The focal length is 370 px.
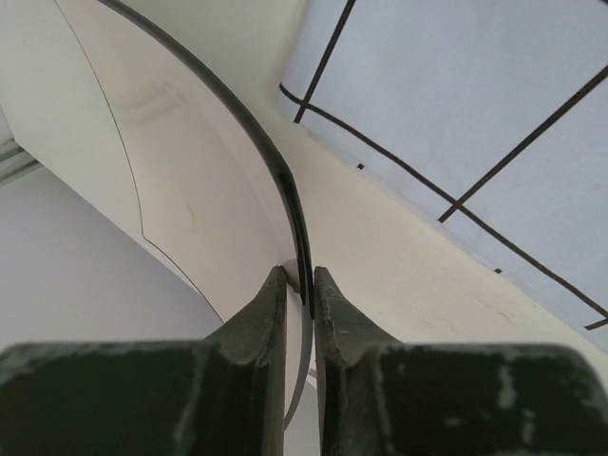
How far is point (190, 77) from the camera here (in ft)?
0.472

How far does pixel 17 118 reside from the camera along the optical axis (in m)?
0.381

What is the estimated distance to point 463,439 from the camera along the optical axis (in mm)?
29

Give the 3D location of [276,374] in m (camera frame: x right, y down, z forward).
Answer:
(-0.006, 0.030, 0.077)

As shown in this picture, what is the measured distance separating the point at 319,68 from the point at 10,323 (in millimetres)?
408

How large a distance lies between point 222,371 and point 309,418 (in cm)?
43.5

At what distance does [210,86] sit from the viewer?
0.464 ft

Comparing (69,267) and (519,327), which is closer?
(519,327)

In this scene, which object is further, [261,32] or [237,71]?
[237,71]

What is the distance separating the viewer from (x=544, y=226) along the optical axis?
6.00 inches

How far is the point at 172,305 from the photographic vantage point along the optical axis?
0.438 metres

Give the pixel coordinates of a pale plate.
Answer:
(180, 161)

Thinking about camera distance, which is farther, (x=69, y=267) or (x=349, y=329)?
(x=69, y=267)

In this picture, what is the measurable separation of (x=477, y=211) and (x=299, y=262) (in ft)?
0.282

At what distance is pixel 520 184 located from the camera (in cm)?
14.7

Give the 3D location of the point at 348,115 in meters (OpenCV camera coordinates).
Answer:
(0.019, -0.052, 0.170)

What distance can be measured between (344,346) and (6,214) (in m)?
0.502

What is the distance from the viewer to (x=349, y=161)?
7.30 inches
